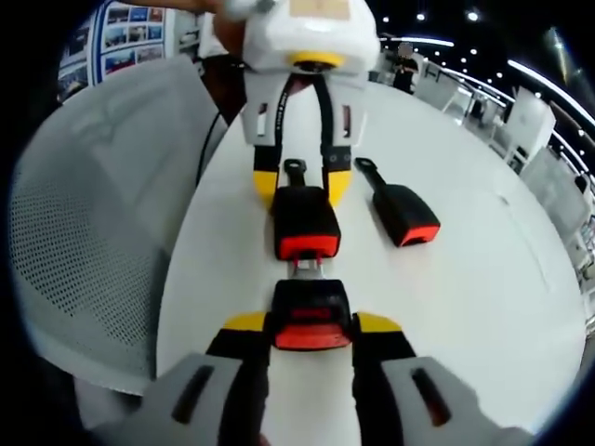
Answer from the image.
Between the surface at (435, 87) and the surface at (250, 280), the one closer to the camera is the surface at (250, 280).
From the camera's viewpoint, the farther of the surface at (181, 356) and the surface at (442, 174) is the surface at (442, 174).
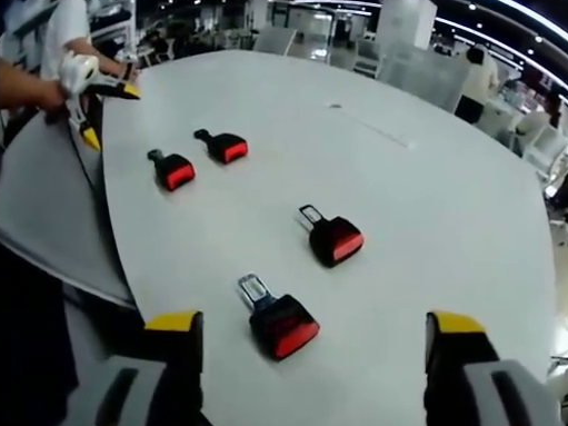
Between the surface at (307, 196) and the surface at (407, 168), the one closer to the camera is the surface at (307, 196).
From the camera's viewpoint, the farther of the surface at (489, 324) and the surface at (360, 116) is the surface at (360, 116).
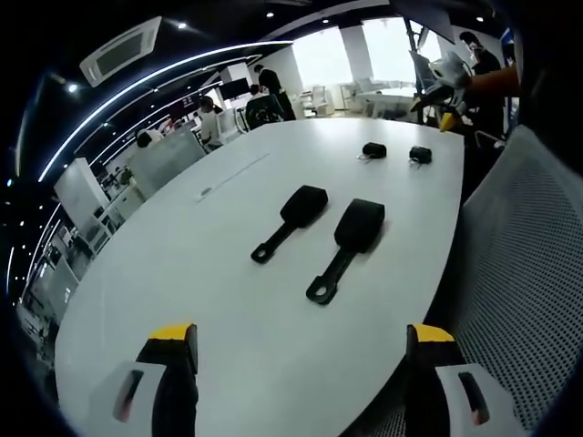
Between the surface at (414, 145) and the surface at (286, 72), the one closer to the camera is the surface at (414, 145).
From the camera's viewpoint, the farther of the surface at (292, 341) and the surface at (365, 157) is the surface at (365, 157).
